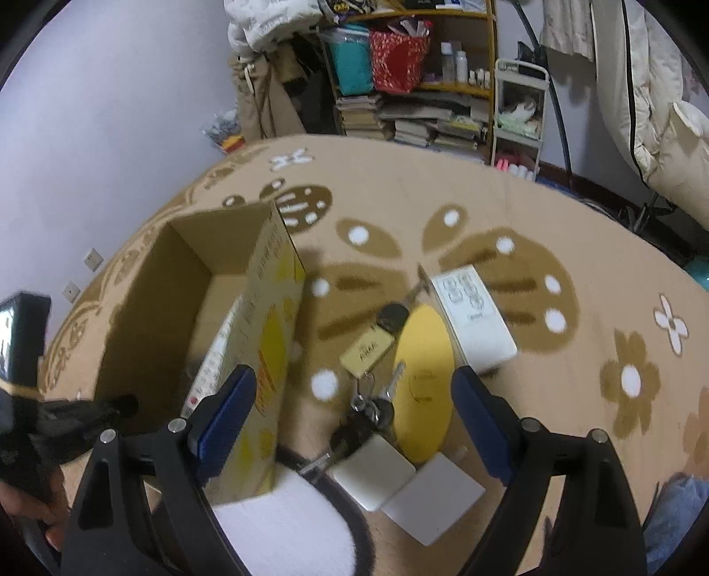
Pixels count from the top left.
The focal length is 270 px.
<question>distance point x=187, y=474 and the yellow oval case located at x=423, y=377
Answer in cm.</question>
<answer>20.4</answer>
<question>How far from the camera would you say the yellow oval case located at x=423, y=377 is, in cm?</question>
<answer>22.3</answer>
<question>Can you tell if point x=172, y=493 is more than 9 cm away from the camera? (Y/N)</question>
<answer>N.</answer>
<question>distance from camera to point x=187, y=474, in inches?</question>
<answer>1.9</answer>
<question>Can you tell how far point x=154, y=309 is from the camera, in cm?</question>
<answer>23.1</answer>
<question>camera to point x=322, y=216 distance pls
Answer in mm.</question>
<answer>357</answer>
